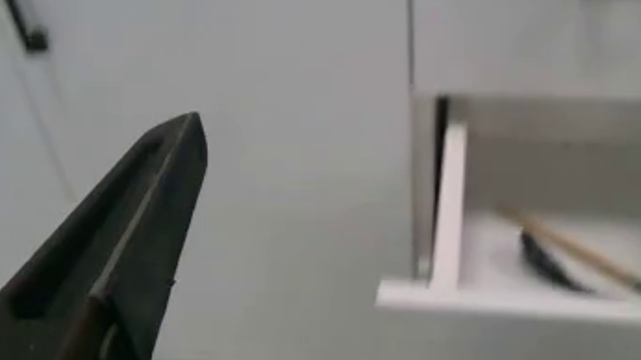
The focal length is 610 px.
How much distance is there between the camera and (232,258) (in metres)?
0.735

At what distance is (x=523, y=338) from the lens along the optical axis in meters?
0.356

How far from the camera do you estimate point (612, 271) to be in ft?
1.920

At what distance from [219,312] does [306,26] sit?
1.344ft

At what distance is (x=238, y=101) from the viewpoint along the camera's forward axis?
0.605 metres

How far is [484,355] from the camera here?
14.57 inches

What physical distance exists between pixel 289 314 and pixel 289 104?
297 mm

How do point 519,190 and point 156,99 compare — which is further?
point 519,190

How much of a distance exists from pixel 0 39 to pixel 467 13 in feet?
1.461

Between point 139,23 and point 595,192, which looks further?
point 595,192

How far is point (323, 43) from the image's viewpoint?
550 millimetres

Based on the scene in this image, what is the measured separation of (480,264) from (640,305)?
279 mm

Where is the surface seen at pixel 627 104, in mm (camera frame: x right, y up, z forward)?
(373, 92, 706)

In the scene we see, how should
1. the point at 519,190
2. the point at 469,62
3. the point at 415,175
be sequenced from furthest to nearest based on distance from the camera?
the point at 519,190 → the point at 415,175 → the point at 469,62

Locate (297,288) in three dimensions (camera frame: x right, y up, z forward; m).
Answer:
(-0.027, -0.128, 0.742)

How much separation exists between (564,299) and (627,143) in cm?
48.7

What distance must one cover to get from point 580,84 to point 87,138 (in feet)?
1.632

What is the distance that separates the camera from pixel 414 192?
0.630 metres

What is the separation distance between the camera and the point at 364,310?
0.742 meters

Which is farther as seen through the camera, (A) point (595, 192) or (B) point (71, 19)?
(A) point (595, 192)

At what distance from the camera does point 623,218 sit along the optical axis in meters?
0.647

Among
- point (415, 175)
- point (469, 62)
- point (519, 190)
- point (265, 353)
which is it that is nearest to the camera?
point (469, 62)

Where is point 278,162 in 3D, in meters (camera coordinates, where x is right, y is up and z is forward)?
(-0.042, 0.019, 0.639)
